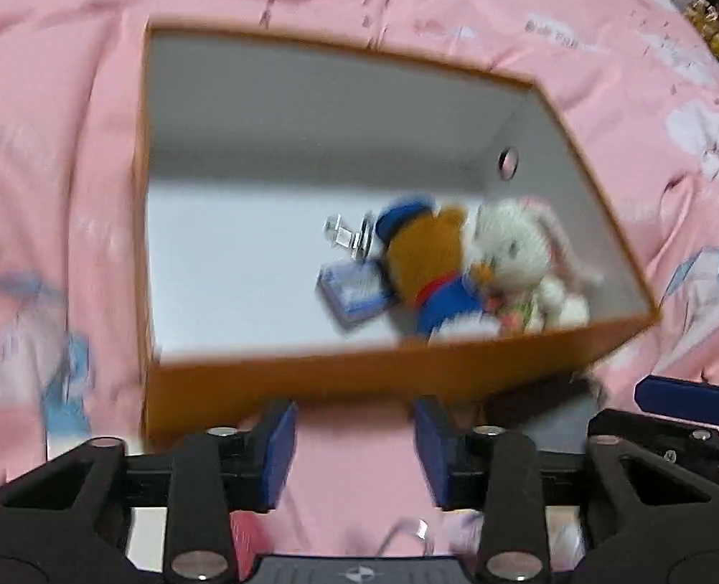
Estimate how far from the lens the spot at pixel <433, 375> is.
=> 26.3 cm
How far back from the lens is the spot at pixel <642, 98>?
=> 51.8 cm
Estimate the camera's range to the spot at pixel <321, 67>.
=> 33.5 cm
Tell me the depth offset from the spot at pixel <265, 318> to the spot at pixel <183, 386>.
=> -12.9 cm
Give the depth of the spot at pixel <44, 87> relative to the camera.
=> 30.1 cm
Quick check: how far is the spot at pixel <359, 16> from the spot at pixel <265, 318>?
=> 37.3 cm
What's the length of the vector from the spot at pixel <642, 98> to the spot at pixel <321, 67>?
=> 39.8 cm
